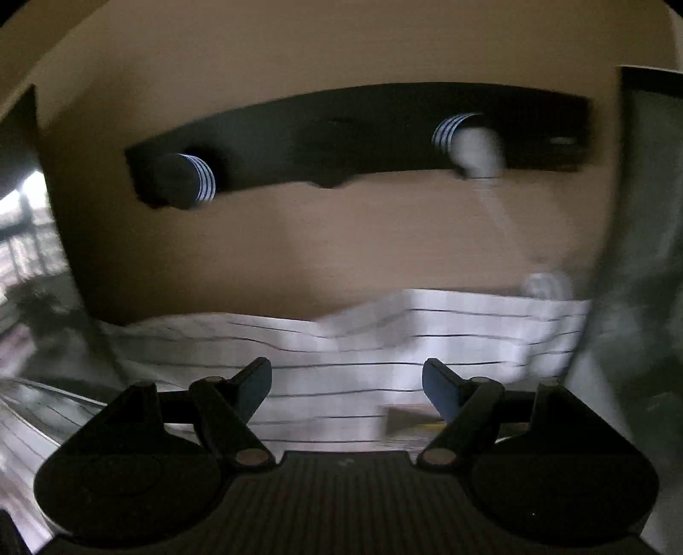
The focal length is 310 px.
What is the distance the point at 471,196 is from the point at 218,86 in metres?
0.267

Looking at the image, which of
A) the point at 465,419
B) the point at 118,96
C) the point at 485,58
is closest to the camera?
the point at 465,419

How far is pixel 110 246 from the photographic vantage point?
0.342 metres

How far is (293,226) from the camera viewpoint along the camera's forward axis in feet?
1.052

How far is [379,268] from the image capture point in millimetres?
341

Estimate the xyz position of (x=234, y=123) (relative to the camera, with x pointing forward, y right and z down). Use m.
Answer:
(0.247, -0.101, -0.149)

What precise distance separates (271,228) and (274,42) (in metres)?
0.190

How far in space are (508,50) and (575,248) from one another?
0.766ft

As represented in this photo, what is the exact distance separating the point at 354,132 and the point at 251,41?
0.132 metres

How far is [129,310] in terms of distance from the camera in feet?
1.296

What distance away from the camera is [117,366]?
404mm

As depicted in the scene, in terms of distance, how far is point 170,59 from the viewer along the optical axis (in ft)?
0.710

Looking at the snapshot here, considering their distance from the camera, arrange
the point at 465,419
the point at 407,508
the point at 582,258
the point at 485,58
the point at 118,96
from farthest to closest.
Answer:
the point at 582,258 → the point at 118,96 → the point at 485,58 → the point at 465,419 → the point at 407,508

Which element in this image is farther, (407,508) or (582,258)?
(582,258)

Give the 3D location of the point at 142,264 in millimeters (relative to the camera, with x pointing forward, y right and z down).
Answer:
(354, -266, -30)

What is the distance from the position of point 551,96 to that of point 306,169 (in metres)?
0.236

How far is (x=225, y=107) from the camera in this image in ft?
0.800

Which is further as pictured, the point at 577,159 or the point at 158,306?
the point at 158,306

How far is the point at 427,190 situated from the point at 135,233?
0.348 metres

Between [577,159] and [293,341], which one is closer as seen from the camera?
[577,159]

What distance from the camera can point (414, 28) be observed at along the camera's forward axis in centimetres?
19.6

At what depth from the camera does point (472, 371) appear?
36.7 centimetres

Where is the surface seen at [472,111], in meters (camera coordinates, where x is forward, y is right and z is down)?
(0.221, 0.107, -0.148)
